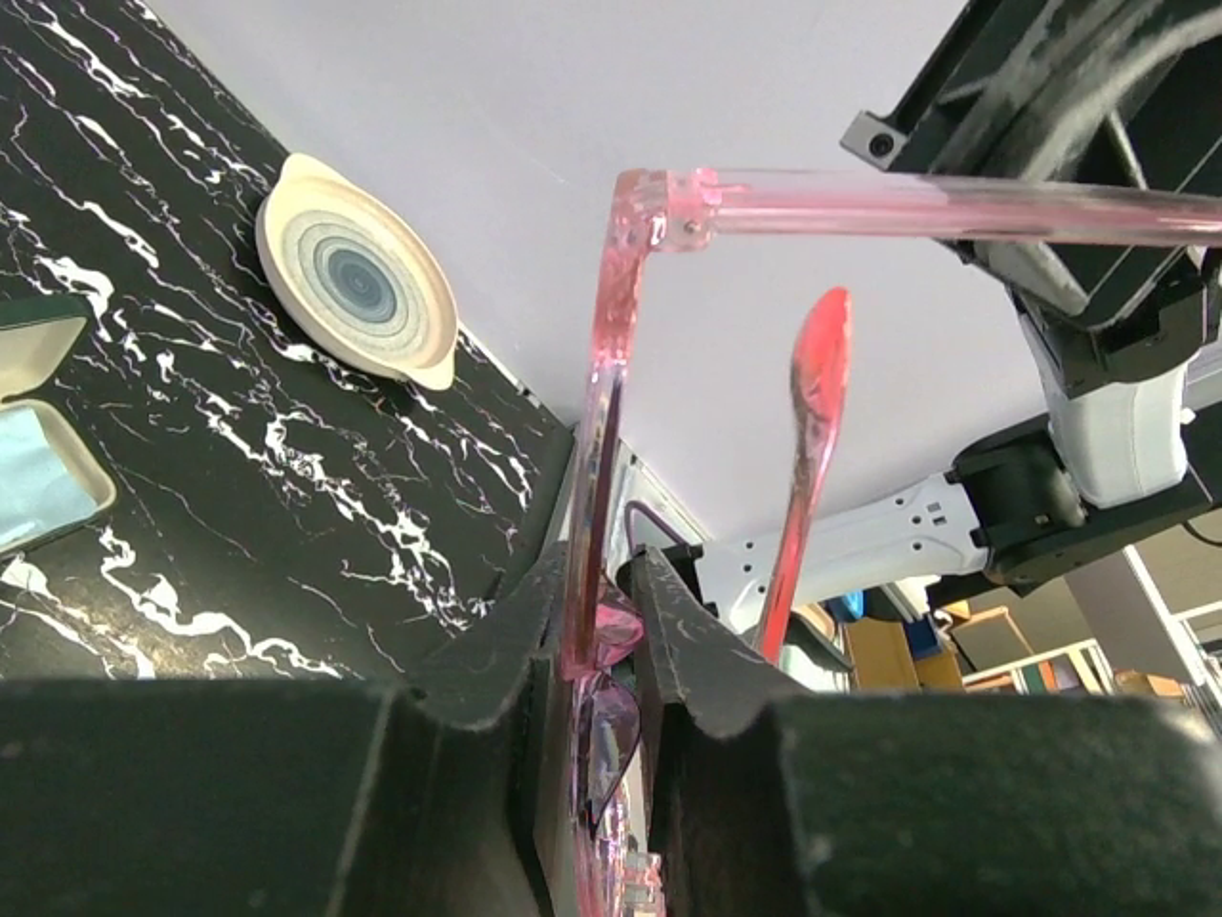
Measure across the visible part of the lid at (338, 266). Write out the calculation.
Physical span ≈ 18.4 cm
Opposite edges: (260, 213), (456, 346)
Span in pixels = √((456 − 260)² + (346 − 213)²) = 237 px
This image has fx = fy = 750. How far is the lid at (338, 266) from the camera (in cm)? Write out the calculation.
Depth = focal length × physical span ÷ span in pixels = 750 × 18.4 ÷ 237 = 58.2 cm
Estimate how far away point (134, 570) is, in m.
0.39
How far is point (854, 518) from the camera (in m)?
0.53
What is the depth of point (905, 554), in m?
0.50
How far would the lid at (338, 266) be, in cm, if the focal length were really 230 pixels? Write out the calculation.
Depth = focal length × physical span ÷ span in pixels = 230 × 18.4 ÷ 237 = 17.9 cm
